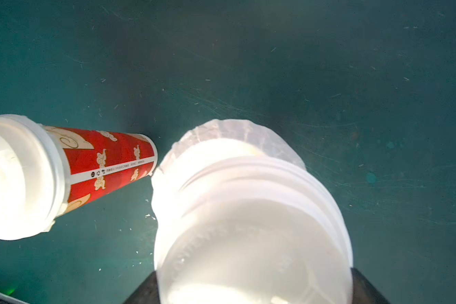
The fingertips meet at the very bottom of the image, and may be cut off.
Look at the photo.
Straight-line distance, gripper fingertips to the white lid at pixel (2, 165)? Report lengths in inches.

7.6 inches

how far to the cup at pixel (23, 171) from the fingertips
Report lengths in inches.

6.8 inches

